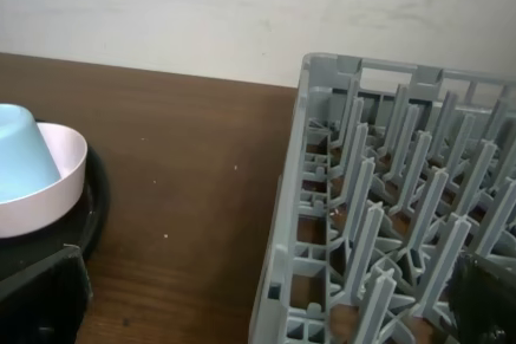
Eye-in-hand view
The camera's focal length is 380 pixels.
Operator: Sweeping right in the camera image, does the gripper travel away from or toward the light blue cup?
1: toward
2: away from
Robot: 2
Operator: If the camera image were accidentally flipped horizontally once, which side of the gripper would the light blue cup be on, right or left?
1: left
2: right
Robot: 2
